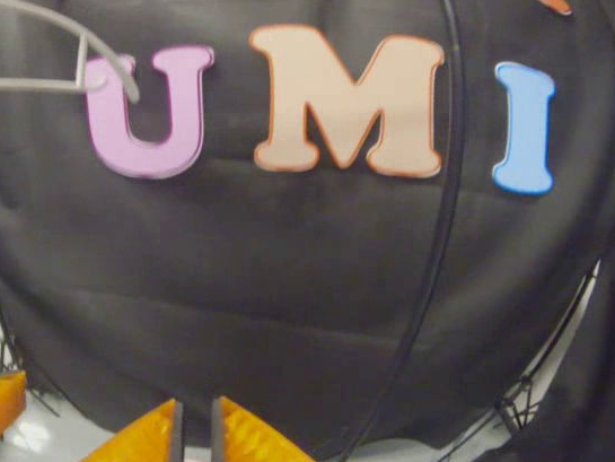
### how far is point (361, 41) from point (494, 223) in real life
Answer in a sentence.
A straight line from point (494, 223) to point (361, 41) would be 45.7 centimeters long.

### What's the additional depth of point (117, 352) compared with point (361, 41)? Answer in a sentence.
The extra depth of point (117, 352) over point (361, 41) is 19.6 centimeters.

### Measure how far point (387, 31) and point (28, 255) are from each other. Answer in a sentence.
From point (387, 31) to point (28, 255) it is 97.2 centimeters.

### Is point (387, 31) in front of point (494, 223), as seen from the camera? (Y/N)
Y

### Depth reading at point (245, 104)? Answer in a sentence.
Point (245, 104) lies at roughly 59.9 centimeters from the camera.

